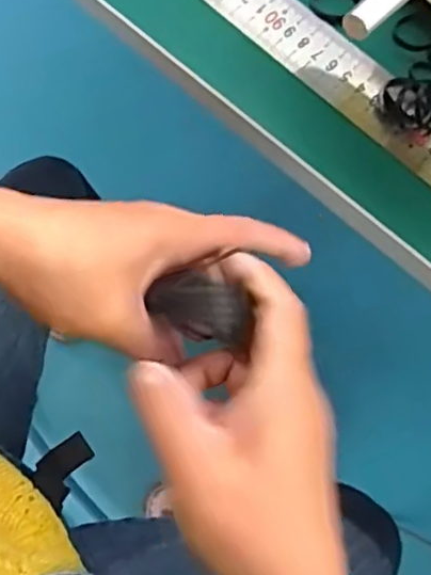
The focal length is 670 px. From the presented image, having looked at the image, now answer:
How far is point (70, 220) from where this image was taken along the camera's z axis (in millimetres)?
274

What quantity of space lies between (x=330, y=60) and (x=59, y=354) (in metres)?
0.77

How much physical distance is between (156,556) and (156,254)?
0.30m

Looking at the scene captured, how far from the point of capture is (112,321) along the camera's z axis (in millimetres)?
270

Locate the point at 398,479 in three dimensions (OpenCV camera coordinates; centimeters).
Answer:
(26.6, 28.3, 103.3)

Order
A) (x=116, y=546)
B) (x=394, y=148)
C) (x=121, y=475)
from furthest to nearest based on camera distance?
1. (x=121, y=475)
2. (x=116, y=546)
3. (x=394, y=148)

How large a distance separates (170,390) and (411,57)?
238 mm

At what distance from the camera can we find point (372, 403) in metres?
1.03

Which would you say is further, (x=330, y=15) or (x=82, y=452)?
(x=82, y=452)

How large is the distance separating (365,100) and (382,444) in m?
0.77

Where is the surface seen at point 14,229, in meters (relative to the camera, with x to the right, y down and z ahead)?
(-0.081, -0.023, 0.262)

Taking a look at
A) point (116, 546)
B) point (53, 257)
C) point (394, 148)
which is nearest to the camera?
point (53, 257)

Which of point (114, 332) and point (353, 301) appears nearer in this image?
point (114, 332)

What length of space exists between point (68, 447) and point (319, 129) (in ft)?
1.01

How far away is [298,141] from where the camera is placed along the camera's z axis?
37.6 centimetres

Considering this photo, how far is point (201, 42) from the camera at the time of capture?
1.258ft

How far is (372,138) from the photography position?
14.45 inches

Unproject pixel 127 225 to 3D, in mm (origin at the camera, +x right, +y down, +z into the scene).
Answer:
(-37, -26, 277)

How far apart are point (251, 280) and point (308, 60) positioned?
0.515 feet

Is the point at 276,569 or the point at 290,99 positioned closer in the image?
the point at 276,569

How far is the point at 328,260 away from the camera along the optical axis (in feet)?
3.38

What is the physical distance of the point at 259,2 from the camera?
369 millimetres

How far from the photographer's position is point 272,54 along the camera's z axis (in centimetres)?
36.5
